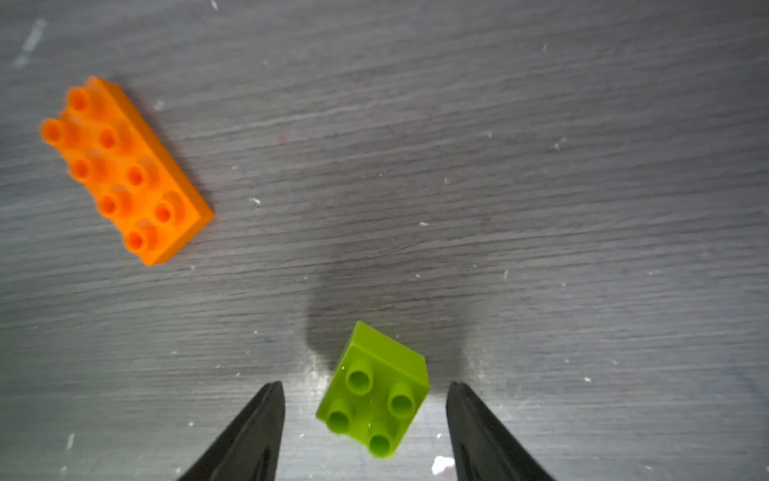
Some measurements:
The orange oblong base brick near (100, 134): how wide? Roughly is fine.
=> about 3 cm
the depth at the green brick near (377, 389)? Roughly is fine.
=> about 9 cm
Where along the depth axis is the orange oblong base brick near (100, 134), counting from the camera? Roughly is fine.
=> about 10 cm
